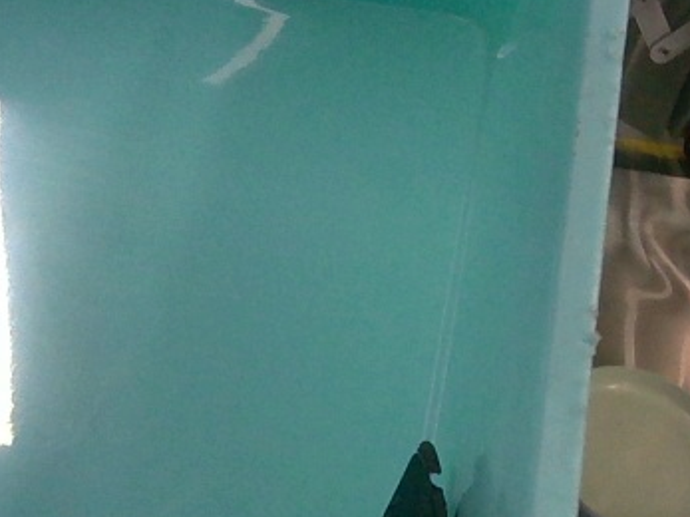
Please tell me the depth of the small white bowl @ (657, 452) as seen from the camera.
76.0 centimeters
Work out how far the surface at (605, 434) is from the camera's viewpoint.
76.6 centimeters
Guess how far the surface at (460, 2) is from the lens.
18.2 centimeters
